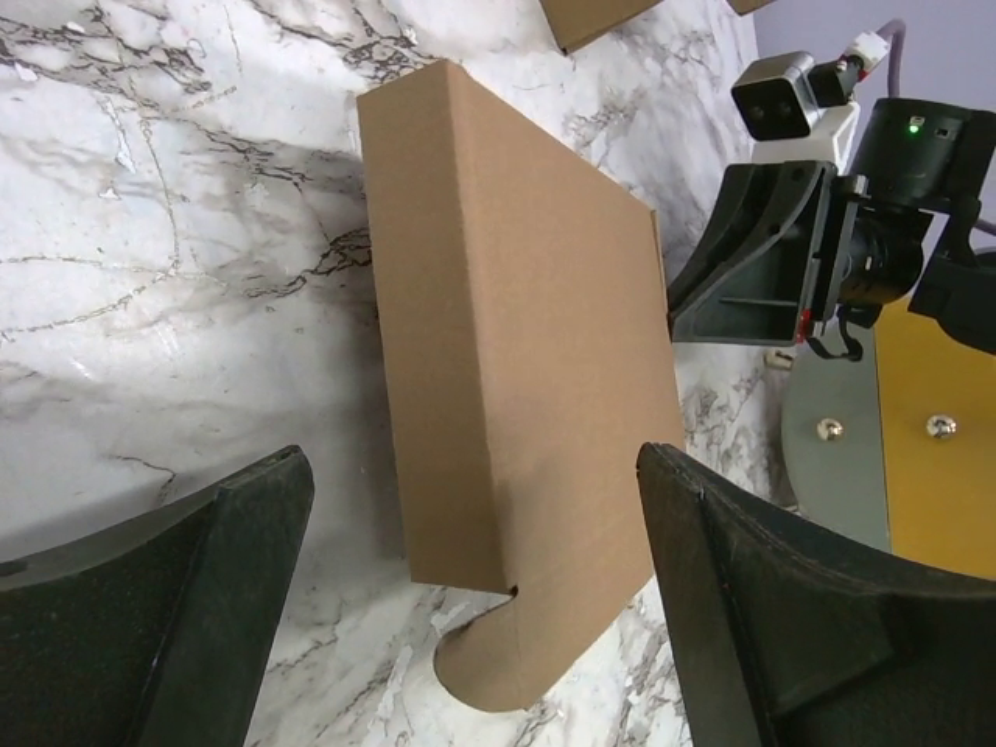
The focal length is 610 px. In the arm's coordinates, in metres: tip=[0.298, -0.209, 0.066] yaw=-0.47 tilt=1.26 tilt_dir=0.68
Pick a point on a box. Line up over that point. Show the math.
Box: pixel (514, 327)
Spot straight below the gripper: (474, 457)
Offset right in the picture ≈ 0.015 m
Offset up in the picture ≈ 0.035 m
Picture right, in the arm's axes = (cos(yaw), sin(yaw)) = (cos(-0.47), sin(-0.47)) = (0.892, -0.453)
Picture up, in the arm's axes = (-sin(yaw), cos(yaw)) = (0.453, 0.892)
Move = offset right * picture right + offset up * picture up = 0.015 * (0.892, -0.453) + 0.035 * (0.453, 0.892) = (0.029, 0.024) m
Goal = tip + move = (0.298, -0.209) + (0.029, 0.024) = (0.327, -0.185) m
Distance to move = sqrt(0.029^2 + 0.024^2) = 0.038 m
Lined up before the move (within 0.02 m)? 0.038 >= 0.02, so no
